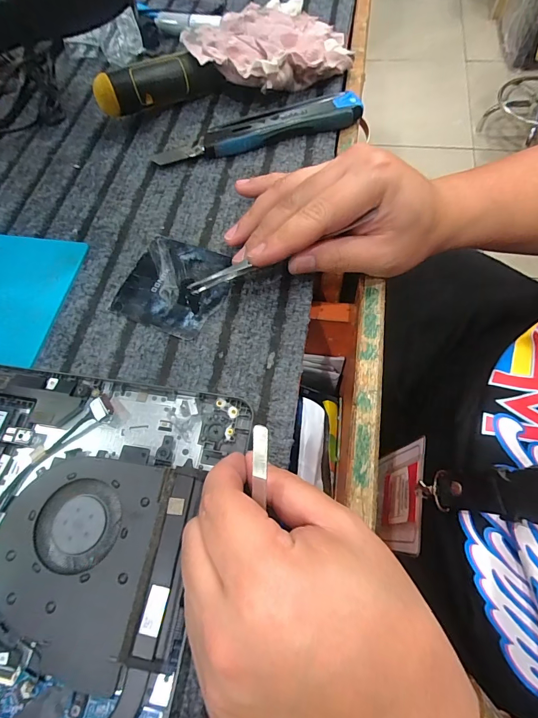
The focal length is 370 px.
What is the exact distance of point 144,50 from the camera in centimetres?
41.9

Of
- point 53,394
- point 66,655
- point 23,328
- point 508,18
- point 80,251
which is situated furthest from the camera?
point 508,18

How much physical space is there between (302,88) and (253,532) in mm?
416

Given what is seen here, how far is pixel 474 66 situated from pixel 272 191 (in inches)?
84.92

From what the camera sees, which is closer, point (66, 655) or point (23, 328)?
point (66, 655)

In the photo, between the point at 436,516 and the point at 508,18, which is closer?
the point at 436,516

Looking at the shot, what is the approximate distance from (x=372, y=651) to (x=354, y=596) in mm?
18

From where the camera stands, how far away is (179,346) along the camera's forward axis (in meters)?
0.26

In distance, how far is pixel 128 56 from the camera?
41.3 centimetres

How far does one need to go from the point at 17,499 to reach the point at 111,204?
24.5 centimetres

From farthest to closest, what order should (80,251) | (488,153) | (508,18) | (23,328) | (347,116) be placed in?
(508,18)
(488,153)
(347,116)
(80,251)
(23,328)

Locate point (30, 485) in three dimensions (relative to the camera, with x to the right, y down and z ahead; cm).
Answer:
(-13.7, 7.2, 21.2)

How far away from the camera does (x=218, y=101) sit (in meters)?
0.38

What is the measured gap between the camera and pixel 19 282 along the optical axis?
291mm

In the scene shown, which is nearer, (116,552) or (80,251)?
(116,552)

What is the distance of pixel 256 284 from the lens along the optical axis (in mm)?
278

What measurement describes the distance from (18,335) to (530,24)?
2268 millimetres

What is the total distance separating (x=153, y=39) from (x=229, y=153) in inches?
8.54

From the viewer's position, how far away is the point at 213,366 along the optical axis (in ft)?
0.82

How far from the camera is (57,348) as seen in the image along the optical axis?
10.41 inches

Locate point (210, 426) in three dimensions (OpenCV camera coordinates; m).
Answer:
(-0.036, 0.042, 0.230)

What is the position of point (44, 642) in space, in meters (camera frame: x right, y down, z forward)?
(-0.111, 0.139, 0.182)

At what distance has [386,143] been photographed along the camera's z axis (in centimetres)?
152.8
